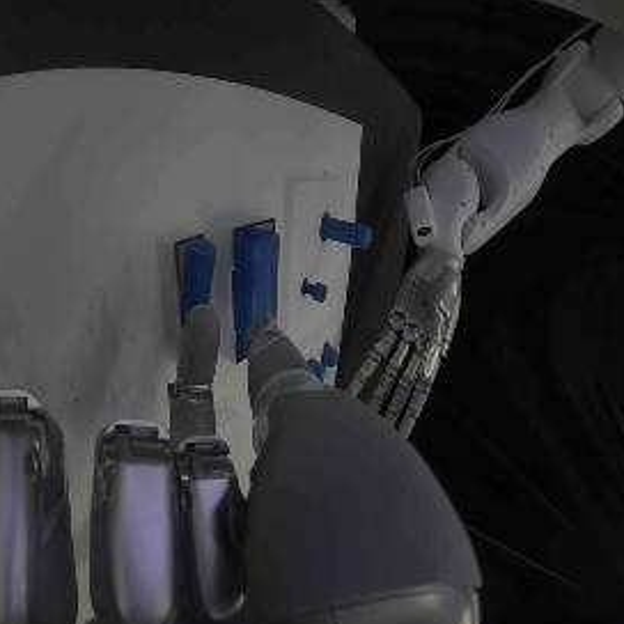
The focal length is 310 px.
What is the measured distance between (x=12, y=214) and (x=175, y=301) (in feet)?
0.303

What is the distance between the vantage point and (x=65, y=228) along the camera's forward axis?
0.098m

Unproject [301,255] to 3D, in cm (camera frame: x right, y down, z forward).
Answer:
(-0.8, -3.8, 26.8)

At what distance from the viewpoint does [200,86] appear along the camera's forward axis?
0.493ft

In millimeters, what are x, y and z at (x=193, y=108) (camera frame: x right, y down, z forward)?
(-57, -90, 149)

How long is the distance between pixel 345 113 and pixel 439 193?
0.170 metres

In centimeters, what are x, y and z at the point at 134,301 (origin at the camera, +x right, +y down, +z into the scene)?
(-8.5, -0.7, 13.5)

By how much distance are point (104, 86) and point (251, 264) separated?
0.342 feet

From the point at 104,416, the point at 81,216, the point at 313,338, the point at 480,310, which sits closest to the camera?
the point at 81,216

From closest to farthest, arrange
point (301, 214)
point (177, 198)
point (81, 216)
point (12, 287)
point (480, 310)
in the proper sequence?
point (12, 287), point (81, 216), point (177, 198), point (301, 214), point (480, 310)

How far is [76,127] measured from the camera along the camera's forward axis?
3.78 inches

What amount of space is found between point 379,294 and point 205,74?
0.476m

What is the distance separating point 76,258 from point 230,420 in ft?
0.503

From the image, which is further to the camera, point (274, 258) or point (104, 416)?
point (274, 258)

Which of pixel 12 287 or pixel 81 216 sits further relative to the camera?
pixel 81 216

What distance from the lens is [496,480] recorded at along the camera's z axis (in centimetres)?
85.4

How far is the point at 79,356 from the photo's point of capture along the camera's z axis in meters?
0.111

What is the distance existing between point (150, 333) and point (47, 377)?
2.27 inches

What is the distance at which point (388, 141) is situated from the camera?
0.475 m

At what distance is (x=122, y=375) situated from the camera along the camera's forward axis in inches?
5.28

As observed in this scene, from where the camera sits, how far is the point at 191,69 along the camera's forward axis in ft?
0.470

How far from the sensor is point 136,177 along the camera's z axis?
0.126 metres

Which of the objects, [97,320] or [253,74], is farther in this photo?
[253,74]
